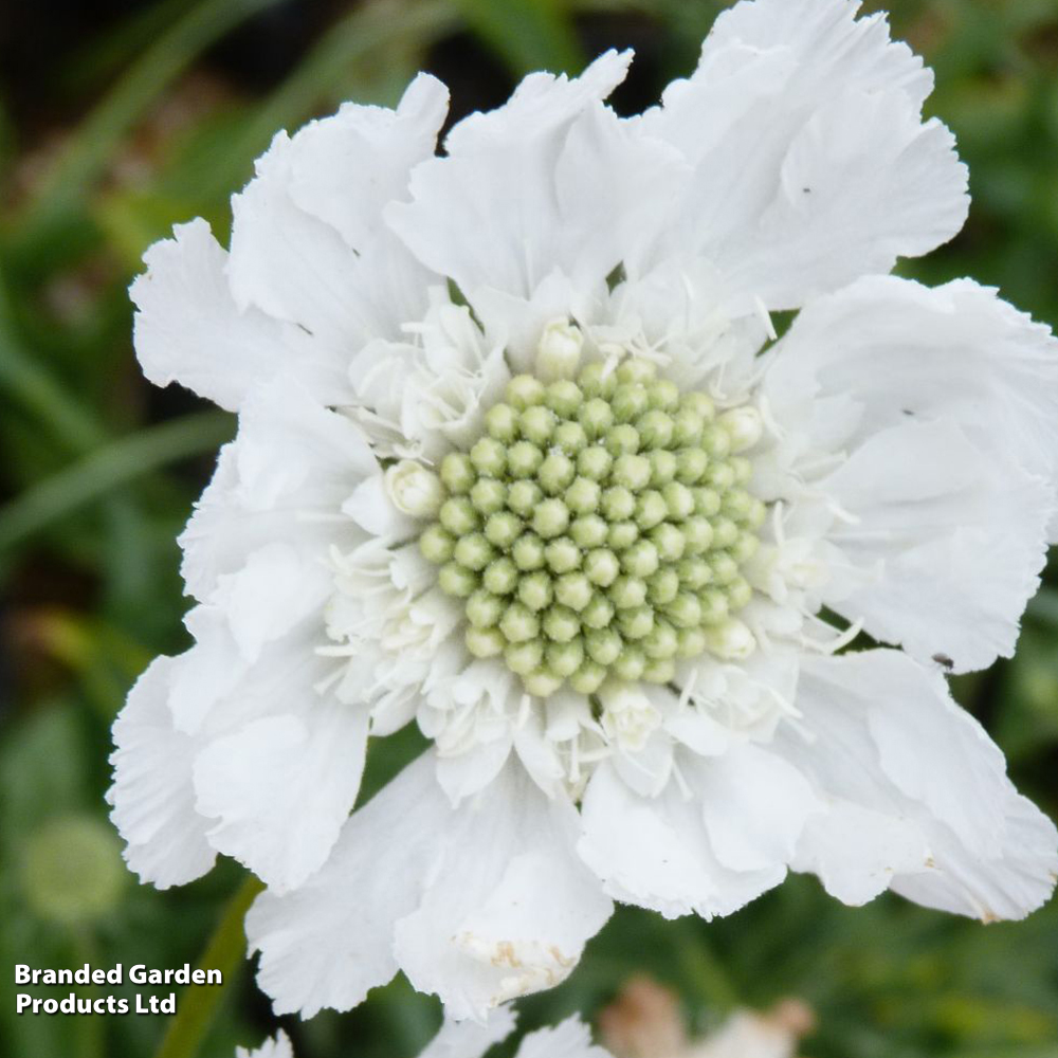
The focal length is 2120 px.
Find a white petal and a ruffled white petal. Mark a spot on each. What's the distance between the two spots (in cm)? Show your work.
White petal: pixel (540, 189), depth ≈ 15.5 cm
Ruffled white petal: pixel (434, 900), depth ≈ 15.7 cm
Gap in the image plane ≈ 5.3 cm
Depth gap = 15.7 − 15.5 = 0.2 cm
Total distance = √(gap in the image plane² + depth gap²) = √(5.3² + 0.2²) = 5.3 cm
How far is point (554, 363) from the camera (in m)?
0.159
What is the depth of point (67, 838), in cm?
20.8
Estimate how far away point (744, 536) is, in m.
0.163
